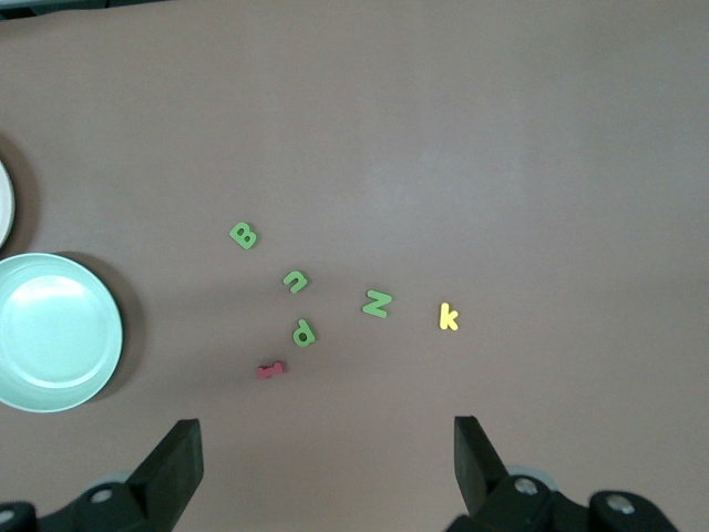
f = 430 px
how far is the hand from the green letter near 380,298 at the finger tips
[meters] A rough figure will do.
0.38 m
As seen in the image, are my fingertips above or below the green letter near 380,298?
below
